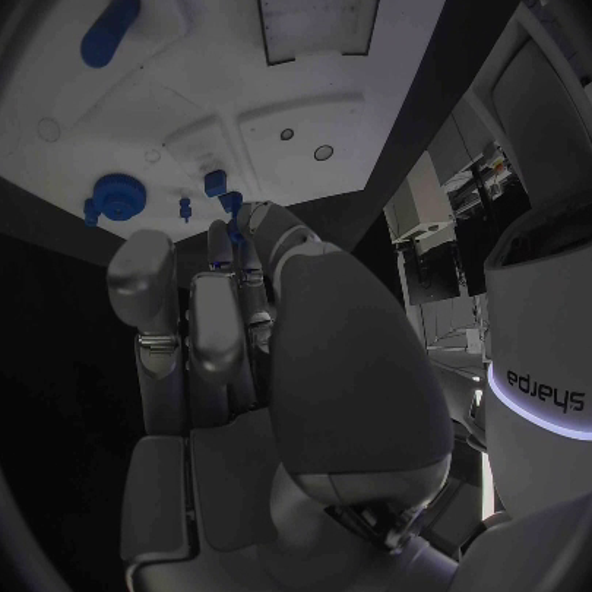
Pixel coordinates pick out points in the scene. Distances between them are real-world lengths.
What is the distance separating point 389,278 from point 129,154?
49.02 inches

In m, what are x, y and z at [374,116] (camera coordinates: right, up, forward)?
(0.082, 0.146, 0.158)

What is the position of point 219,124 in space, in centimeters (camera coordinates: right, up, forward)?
(-6.4, 11.7, 13.4)

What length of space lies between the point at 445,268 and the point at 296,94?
1631mm

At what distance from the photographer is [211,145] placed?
0.149 metres

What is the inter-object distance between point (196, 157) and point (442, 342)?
352.4cm

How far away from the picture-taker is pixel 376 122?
0.546 feet

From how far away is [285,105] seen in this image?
13.3 cm

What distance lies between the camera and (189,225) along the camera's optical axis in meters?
0.264

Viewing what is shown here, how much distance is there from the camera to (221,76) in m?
0.098

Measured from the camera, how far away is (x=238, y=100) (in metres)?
0.120

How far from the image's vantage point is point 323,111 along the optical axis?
142mm

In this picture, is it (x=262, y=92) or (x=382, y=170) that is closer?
(x=262, y=92)

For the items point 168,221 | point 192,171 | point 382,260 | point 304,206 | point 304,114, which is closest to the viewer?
point 304,114

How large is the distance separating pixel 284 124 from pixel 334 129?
0.050 meters

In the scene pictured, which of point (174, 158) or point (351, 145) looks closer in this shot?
point (174, 158)

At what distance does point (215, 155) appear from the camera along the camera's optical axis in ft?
0.529

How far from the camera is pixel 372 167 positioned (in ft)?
0.796

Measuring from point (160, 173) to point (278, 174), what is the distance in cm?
13.3

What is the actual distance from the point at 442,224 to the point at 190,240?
1627 mm

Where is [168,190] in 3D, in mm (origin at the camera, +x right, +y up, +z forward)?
(-145, 96, 183)

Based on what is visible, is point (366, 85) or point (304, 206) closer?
point (366, 85)

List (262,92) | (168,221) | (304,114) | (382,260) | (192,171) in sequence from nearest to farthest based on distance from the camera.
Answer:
(262,92) < (304,114) < (192,171) < (168,221) < (382,260)
